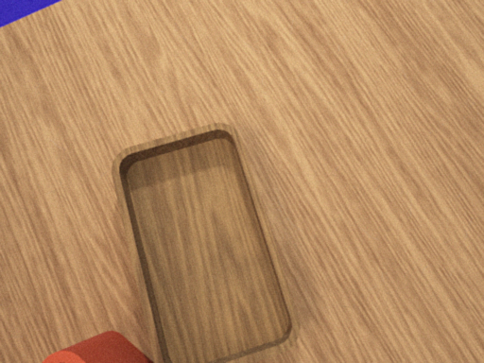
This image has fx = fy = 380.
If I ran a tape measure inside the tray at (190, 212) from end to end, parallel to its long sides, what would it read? around 7.1 inches
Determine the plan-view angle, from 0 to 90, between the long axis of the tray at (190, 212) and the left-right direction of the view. around 73 deg
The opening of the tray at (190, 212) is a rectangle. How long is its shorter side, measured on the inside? around 4.0 inches
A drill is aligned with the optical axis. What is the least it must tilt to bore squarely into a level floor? around 14 deg
